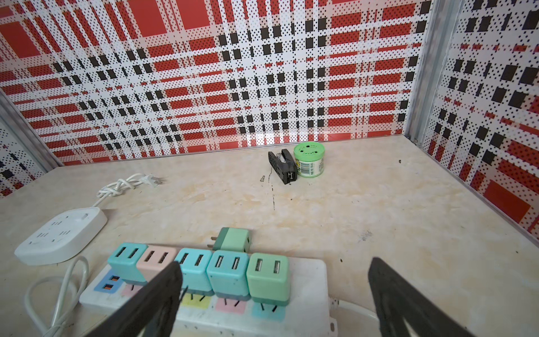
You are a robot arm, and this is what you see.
Q1. If the gripper closed right now aiming at the long white power strip at (x=231, y=317), on which side of the long white power strip at (x=231, y=317), from the camera's view, would the gripper close, left or right?
A1. right

Q2. Does a band rising from the image's bottom edge touch the black clip at (x=283, y=163) before it touches the long white power strip at (x=231, y=317)?
A2. no

Q3. Suppose a depth sensor's output is colored so far things are bright and near things are dark. Which of the long white power strip at (x=231, y=317) or the black clip at (x=283, y=163) shows up brighter?
A3. the black clip

Q4. Would a rule saying the gripper must be to the left of the long white power strip at (x=231, y=317), in the camera's view, be satisfied?
A4. no

